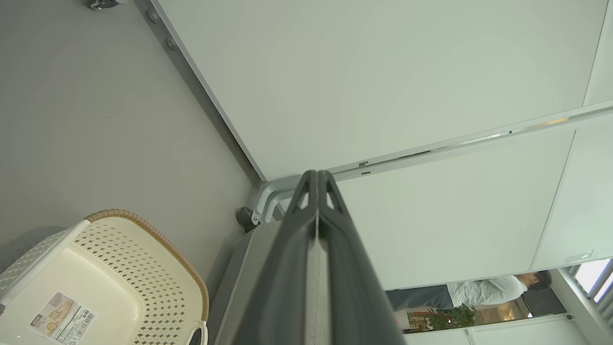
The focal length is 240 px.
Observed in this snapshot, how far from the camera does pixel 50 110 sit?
1.392 feet

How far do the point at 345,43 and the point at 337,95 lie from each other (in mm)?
153

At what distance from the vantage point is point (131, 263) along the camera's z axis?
45.5 centimetres

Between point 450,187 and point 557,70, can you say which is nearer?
point 557,70

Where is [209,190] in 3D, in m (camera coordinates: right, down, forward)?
(-0.312, 0.060, 0.791)

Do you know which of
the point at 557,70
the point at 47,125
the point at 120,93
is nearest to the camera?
the point at 47,125

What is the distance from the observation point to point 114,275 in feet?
1.512

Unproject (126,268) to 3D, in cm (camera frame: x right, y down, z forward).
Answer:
(-34.5, 18.4, 46.2)

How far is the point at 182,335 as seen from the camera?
45.1 cm

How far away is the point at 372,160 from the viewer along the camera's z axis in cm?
91.6

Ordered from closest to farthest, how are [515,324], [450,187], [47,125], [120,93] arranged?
[47,125] < [120,93] < [450,187] < [515,324]

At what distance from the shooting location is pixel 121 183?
52.7cm

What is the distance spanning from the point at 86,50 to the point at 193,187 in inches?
16.15

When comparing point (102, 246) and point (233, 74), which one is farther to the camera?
point (233, 74)

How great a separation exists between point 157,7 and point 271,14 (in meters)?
0.314

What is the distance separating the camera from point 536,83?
2.244ft

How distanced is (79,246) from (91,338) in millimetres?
163

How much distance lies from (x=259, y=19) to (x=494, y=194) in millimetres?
1084

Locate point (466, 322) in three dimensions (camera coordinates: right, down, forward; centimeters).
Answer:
(238.0, 224.1, 351.4)

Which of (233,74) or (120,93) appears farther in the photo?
(233,74)

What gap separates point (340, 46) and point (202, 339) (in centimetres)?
75.0

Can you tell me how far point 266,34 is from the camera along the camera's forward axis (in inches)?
25.93

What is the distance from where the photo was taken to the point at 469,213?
3.439ft
